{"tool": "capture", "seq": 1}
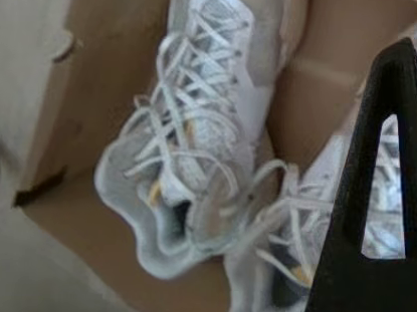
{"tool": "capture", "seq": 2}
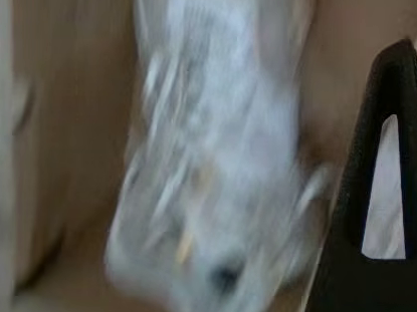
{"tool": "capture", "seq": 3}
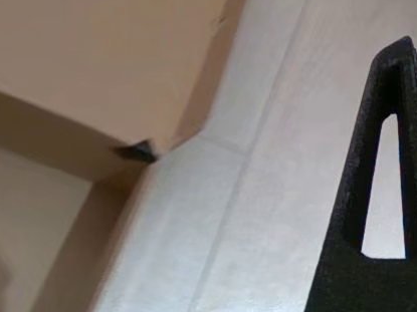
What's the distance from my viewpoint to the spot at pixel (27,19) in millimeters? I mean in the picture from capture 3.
528

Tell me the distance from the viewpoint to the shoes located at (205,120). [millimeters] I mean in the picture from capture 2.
377

